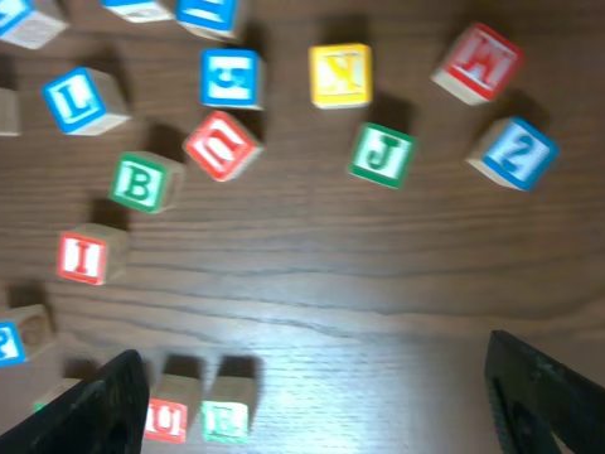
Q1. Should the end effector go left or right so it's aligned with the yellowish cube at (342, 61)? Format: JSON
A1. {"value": "right"}

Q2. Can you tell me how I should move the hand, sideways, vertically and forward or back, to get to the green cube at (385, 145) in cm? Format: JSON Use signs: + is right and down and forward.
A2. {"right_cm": 4.4, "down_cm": -1.7, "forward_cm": 15.3}

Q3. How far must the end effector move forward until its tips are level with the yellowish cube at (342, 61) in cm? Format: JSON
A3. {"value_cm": 16.6}

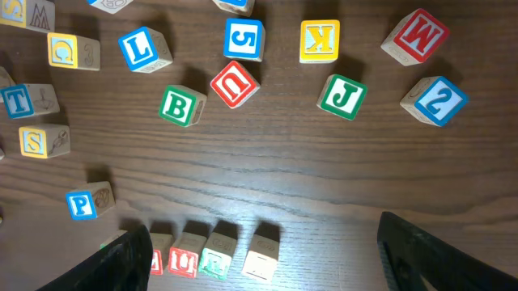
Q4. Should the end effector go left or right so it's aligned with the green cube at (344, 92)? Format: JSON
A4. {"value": "right"}

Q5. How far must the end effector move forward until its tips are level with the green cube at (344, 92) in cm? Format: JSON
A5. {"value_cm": 14.0}

